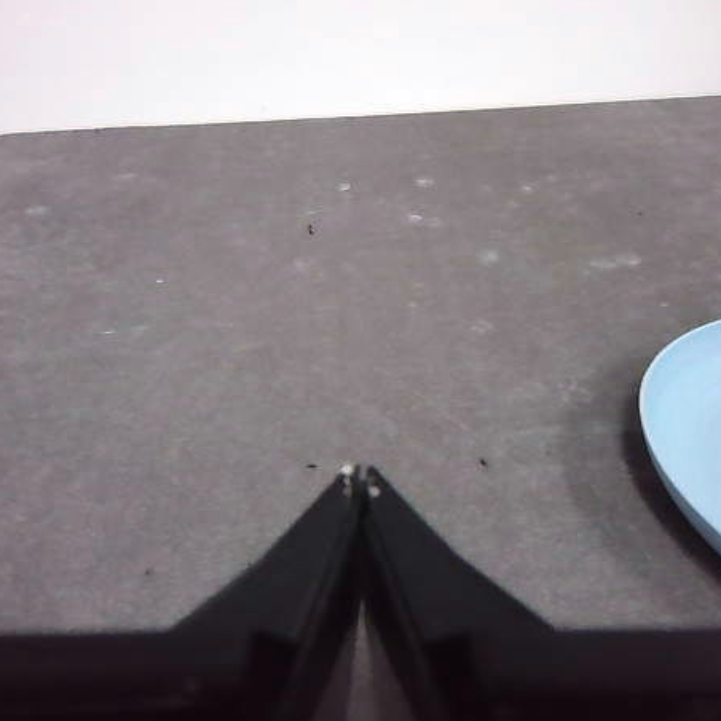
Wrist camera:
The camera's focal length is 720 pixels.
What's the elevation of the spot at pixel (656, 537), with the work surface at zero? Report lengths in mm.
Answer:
0 millimetres.
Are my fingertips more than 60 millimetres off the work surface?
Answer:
Yes.
